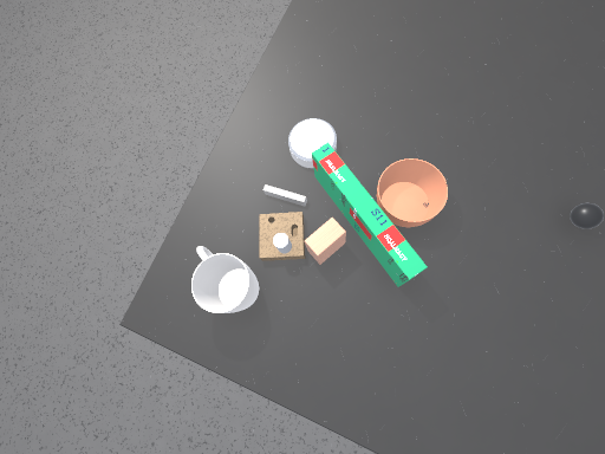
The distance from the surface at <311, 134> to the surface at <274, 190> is 11.9 centimeters.
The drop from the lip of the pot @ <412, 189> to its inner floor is 6.1 centimeters.
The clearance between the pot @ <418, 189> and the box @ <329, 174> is 1.3 centimeters.
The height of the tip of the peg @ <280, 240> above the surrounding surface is 4.0 centimeters.
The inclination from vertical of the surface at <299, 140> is 90 deg.
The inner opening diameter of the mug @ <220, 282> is 7.9 centimeters.
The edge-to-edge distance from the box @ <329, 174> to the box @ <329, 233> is 2.7 centimeters.
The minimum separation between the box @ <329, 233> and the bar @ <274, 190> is 6.4 centimeters.
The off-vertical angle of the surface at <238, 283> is 90 deg.
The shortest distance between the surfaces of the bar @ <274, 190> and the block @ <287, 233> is 1.8 centimeters.
